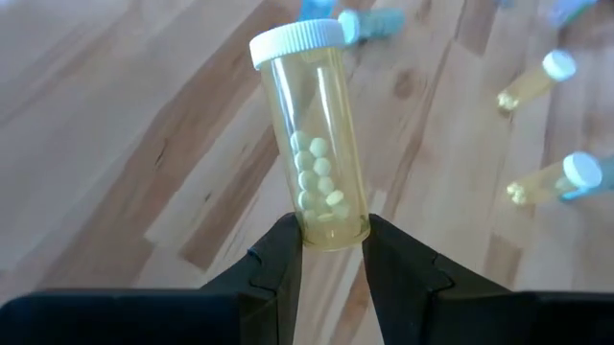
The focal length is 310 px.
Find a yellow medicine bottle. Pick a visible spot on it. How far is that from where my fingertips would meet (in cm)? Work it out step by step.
Where the fingertips would meet: pixel (337, 229), depth ≈ 11.0 cm
Yellow medicine bottle: pixel (312, 134), depth ≈ 9.0 cm
Forward = object depth − fingertip depth = 9.0 − 11.0 = -2.0 cm
Right of the fingertips ≈ -0.9 cm
Down from the fingertips ≈ -3.1 cm
Total distance = √(forward² + right² + down²) = √((-2.0)² + (-0.9)² + (-3.1)²) = 3.8 cm
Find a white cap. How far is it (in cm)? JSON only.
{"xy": [295, 43], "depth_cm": 8.4}
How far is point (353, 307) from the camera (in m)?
0.215
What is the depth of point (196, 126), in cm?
23.0
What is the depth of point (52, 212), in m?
0.189
